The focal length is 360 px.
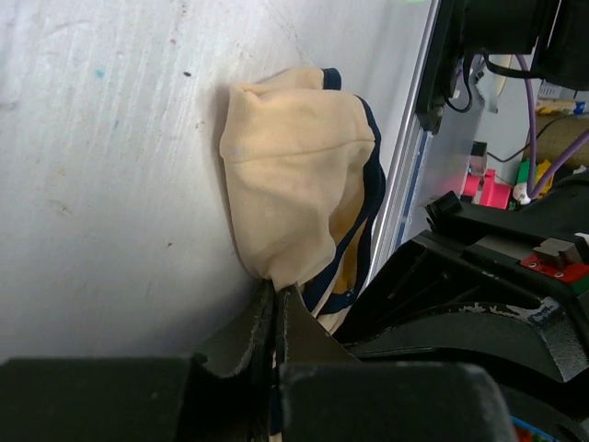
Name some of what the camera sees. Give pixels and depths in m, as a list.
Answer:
- underwear (289,175): 0.123 m

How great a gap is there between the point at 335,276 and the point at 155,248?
86 millimetres

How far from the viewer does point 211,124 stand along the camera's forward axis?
0.104 m

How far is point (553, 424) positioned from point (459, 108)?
0.436m

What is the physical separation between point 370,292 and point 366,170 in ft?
0.207

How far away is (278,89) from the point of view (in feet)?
0.389

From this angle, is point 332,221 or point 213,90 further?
point 332,221

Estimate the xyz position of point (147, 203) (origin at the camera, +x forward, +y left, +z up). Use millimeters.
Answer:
(91, 39, 5)

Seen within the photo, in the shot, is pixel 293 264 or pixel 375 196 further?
pixel 375 196

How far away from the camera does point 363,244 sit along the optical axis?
0.167m

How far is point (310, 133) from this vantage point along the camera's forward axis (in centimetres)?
12.5

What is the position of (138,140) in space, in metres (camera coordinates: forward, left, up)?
(0.085, 0.038, 0.020)

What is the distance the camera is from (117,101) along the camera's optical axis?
0.256 feet

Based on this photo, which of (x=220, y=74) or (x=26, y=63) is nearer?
(x=26, y=63)

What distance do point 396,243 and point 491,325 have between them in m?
0.229

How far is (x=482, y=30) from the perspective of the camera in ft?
0.950

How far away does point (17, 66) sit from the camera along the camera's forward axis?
2.42 inches

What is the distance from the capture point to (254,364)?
70 millimetres
